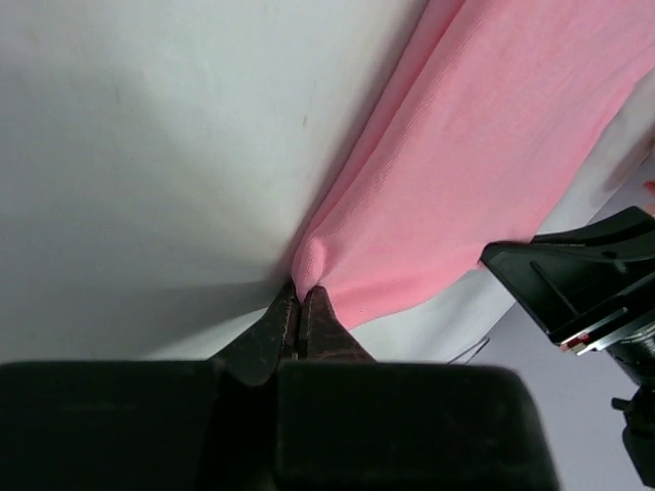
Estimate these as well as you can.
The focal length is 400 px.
How far from the camera would you say pixel [179, 358] is? I need it in millimetres. Roughly is fine. Answer in JSON.
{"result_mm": 139}
Looking at this photo, is pixel [255, 252] or pixel [181, 215] farther from where the picture was taken? Answer in JSON.
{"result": "pixel [255, 252]"}
What distance is there between pixel [506, 120] and pixel [218, 118]? I need it in millimetres. Roughly is fine. Answer in JSON.
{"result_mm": 124}
From this vantage point, how far off is pixel [218, 118]? I need it in millimetres. Roughly is fine. Answer in JSON.
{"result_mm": 83}
Guess how far pixel [123, 211] is from the lens. I need it in millimetres. Roughly is fine. Answer in JSON.
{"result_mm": 84}
Looking at this photo, is pixel [439, 472] or pixel [506, 120] farther from where the picture was taken? Answer in JSON.
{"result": "pixel [506, 120]"}
how far is it pixel [255, 252] to pixel [123, 211]
I need it in millimetres. Roughly is fine. Answer in JSON.
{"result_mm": 45}
